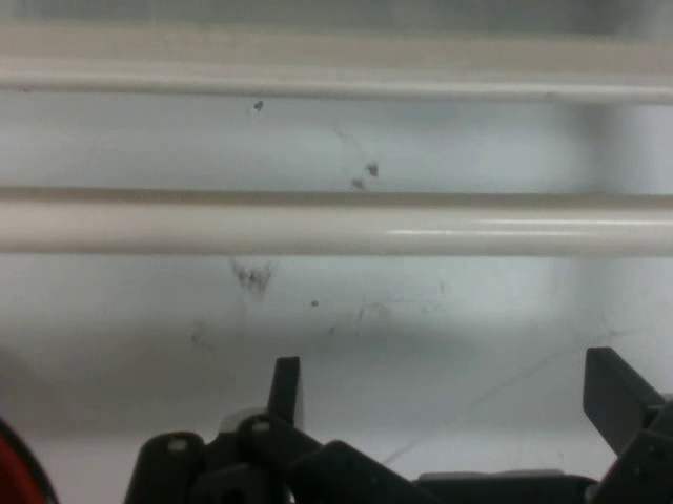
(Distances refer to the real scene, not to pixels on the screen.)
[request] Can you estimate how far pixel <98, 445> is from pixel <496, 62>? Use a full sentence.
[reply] In the real scene, pixel <496, 62> and pixel <98, 445> are separated by 0.221 m, point to point.
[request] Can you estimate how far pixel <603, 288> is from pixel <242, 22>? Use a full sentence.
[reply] In the real scene, pixel <242, 22> and pixel <603, 288> are separated by 0.244 m, point to point.
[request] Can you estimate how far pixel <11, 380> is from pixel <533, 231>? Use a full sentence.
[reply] In the real scene, pixel <533, 231> and pixel <11, 380> are separated by 0.229 m, point to point.
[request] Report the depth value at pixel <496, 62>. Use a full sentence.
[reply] Pixel <496, 62> is at a depth of 0.175 m.
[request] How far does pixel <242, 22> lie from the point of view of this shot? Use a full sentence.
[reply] Relative to the camera, pixel <242, 22> sits at a depth of 0.367 m.
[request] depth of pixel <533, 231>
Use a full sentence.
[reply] The distance between the camera and pixel <533, 231> comes out to 0.195 m.
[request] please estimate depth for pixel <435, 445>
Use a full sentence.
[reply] The camera sees pixel <435, 445> at a depth of 0.283 m.
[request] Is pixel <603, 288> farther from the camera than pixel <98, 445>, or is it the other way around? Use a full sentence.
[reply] Looking at pixel <603, 288> and pixel <98, 445>, the one further back is pixel <603, 288>.
